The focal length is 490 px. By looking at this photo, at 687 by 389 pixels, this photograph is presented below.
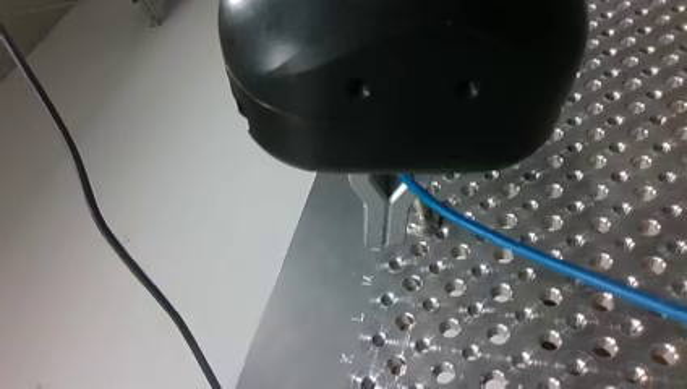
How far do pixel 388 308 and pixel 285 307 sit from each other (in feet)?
0.171

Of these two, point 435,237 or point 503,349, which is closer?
point 503,349

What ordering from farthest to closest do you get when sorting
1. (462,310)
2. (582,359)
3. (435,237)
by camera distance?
(435,237)
(462,310)
(582,359)

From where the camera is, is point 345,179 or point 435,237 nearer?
point 435,237

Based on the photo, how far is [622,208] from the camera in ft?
0.760

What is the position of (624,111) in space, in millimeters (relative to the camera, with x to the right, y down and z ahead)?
(148, -53, 266)

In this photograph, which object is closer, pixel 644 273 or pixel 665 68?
pixel 644 273

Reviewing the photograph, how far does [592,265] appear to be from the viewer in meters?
0.216

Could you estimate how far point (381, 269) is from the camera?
0.800 feet

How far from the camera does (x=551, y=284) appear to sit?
0.216 m

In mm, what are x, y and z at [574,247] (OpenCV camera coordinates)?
(103, 17, 227)

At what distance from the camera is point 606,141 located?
256mm

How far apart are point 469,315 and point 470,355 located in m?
0.018

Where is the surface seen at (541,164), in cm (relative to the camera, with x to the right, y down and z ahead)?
(10.1, -2.4, 25.8)

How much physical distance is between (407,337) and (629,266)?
10.0 cm

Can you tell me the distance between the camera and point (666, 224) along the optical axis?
21.9cm

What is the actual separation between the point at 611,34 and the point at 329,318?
24.7cm

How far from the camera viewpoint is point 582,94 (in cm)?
28.1

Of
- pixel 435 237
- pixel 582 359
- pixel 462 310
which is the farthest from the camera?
pixel 435 237

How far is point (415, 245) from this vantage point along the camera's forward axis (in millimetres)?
249

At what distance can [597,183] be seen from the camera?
0.242m

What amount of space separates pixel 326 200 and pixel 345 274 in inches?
2.11
